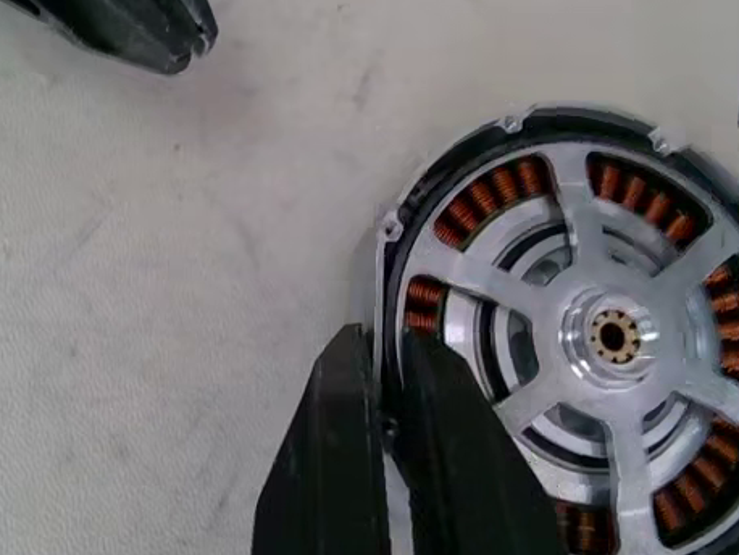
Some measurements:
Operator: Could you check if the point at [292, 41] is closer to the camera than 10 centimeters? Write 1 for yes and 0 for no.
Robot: 0
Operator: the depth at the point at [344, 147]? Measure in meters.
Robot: 0.144 meters
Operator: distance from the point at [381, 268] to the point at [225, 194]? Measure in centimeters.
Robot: 4.5 centimeters
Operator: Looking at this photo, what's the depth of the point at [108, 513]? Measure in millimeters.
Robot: 114 millimeters
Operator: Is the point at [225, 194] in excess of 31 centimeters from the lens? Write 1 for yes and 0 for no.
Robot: 0
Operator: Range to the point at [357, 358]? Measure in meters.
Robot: 0.089 meters
